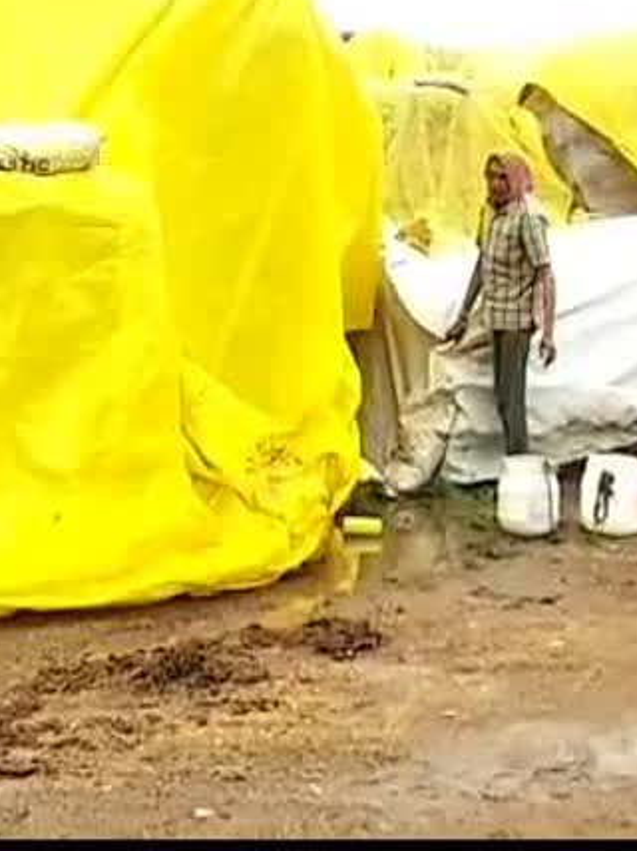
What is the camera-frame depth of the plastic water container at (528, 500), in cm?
692.2
